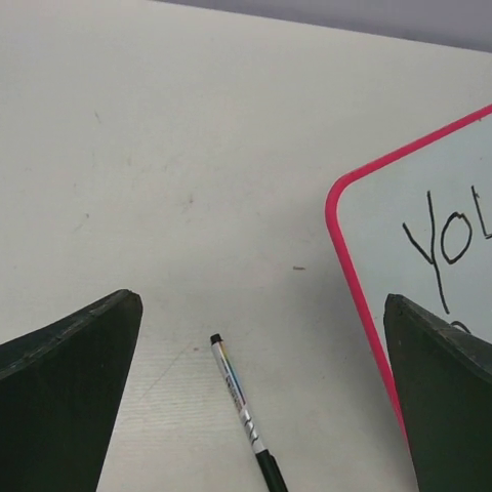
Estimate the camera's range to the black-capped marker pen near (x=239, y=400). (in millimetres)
360 mm
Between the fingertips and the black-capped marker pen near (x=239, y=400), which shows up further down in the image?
the black-capped marker pen near (x=239, y=400)
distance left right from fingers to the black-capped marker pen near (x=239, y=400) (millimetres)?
left 24 mm
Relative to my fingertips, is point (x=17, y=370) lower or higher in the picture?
lower
